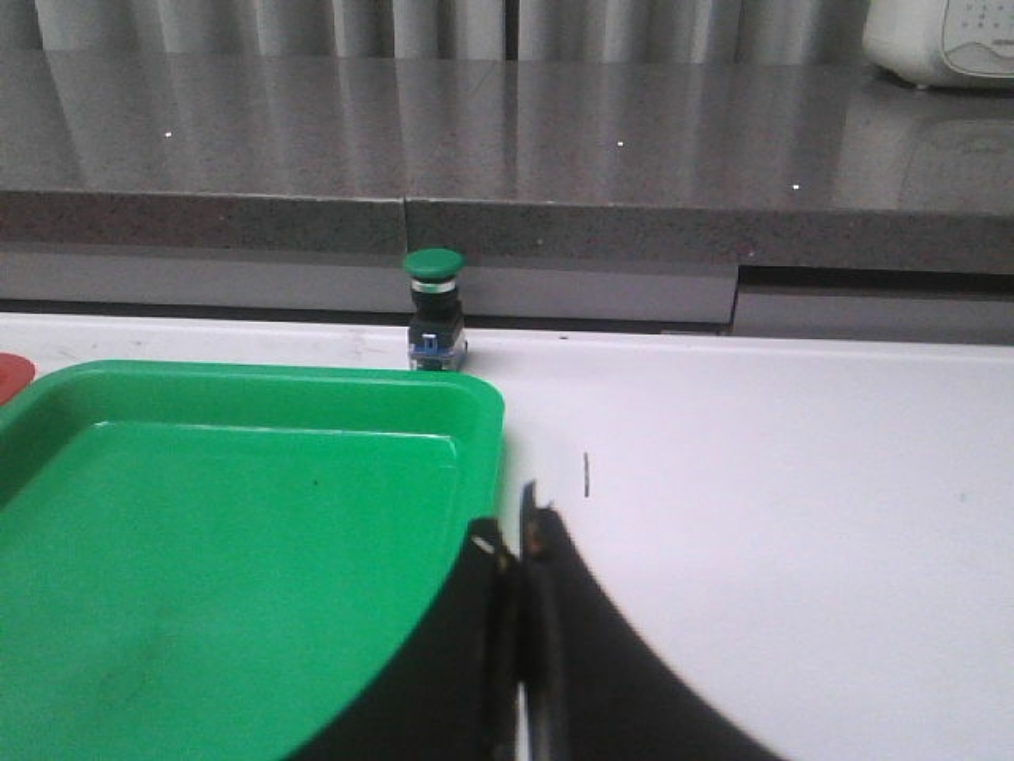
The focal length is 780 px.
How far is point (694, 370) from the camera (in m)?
0.511
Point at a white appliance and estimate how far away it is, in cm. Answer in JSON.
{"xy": [941, 42], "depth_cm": 82.1}
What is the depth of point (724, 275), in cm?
54.1
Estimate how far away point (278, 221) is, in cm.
52.7
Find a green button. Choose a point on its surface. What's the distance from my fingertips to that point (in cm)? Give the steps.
Where the fingertips would meet: pixel (522, 576), depth ≈ 11.7 cm
Green button: pixel (433, 306), depth ≈ 47.8 cm
Forward = object depth − fingertip depth = 47.8 − 11.7 = 36.1 cm
Right of the fingertips ≈ -4.5 cm
Down from the fingertips ≈ -6.6 cm
Straight-line distance = √(forward² + right² + down²) = √(36.1² + (-4.5)² + (-6.6)²) = 37.0 cm
